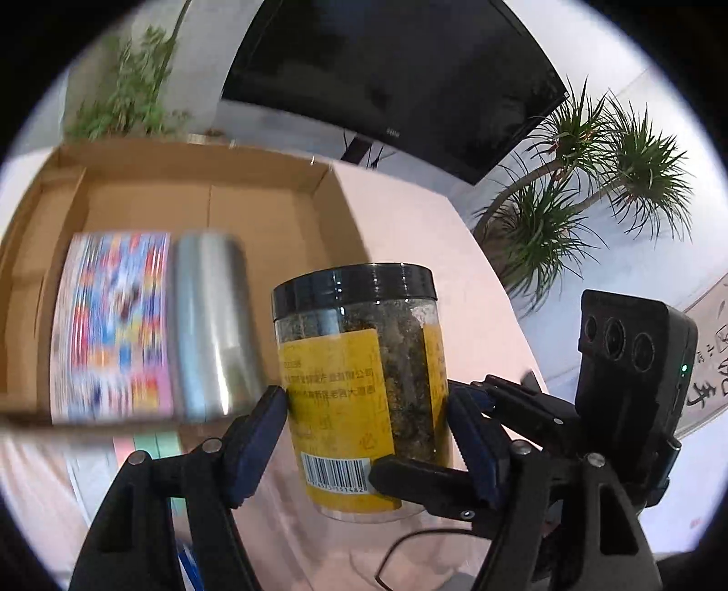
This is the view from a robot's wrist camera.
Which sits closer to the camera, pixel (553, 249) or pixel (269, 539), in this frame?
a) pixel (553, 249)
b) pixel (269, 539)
b

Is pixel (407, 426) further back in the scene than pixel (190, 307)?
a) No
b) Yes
a

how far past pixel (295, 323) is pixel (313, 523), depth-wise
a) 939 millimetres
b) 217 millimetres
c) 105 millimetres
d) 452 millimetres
c

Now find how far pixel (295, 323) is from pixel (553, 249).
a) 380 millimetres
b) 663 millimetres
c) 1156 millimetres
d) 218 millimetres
c

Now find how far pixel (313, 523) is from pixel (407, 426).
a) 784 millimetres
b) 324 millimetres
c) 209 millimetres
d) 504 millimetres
c

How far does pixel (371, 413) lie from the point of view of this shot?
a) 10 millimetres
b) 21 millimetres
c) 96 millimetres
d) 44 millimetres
c

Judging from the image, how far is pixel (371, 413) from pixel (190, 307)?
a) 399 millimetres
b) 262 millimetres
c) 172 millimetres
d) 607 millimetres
c

